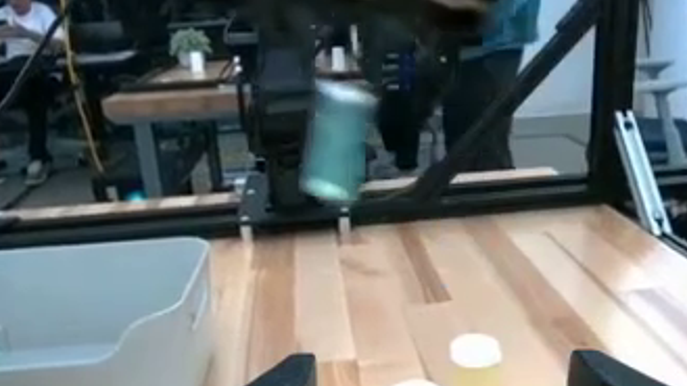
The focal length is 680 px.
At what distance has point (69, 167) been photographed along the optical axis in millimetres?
3817

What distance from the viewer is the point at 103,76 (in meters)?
3.65

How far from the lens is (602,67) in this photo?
741mm

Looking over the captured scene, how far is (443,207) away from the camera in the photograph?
0.76m

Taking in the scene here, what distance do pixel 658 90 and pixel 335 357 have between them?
9.735 ft

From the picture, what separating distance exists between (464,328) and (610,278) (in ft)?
0.52

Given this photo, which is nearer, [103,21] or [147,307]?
[147,307]

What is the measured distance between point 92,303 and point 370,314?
0.699 feet

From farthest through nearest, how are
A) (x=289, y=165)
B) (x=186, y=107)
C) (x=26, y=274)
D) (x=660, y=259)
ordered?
(x=186, y=107) → (x=289, y=165) → (x=660, y=259) → (x=26, y=274)

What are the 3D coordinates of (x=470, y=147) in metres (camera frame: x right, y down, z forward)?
(0.140, -0.049, 0.740)

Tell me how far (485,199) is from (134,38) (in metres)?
3.27

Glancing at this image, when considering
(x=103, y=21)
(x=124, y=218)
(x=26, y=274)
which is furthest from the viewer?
(x=103, y=21)

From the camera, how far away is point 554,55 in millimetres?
729

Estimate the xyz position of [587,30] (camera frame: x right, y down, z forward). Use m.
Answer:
(0.264, -0.174, 0.731)

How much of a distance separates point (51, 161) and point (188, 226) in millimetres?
3371

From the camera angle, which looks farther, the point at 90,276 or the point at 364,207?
the point at 364,207

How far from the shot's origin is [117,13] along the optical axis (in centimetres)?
367.5

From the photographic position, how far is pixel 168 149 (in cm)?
219.0

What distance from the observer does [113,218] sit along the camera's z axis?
810 mm

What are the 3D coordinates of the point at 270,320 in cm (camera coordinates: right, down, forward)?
(-5.9, 10.4, 54.5)

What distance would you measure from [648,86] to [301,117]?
2.77m

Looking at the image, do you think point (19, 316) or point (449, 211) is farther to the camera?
point (449, 211)

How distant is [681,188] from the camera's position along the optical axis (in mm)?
767
